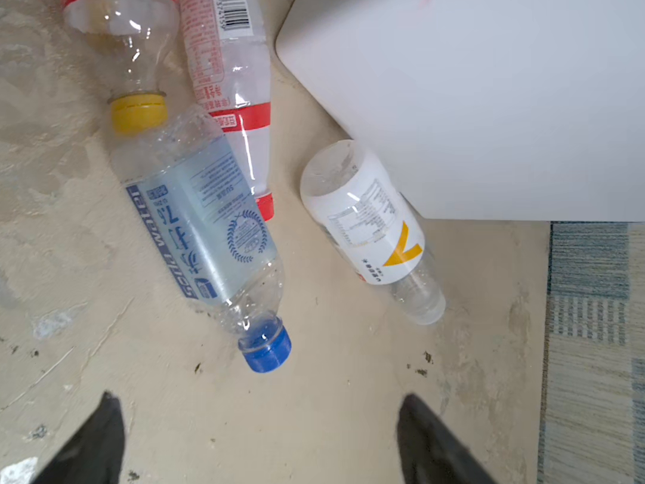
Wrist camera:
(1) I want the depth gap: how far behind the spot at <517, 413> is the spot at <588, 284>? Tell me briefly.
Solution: Looks like 14 centimetres.
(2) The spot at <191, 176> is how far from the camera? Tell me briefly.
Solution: I'd estimate 20 centimetres.
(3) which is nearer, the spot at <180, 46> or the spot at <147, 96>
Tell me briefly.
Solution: Looks like the spot at <147, 96>.
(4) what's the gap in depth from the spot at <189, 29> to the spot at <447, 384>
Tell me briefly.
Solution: Around 28 centimetres, I think.
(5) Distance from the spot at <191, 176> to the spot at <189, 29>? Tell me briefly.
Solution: Roughly 9 centimetres.
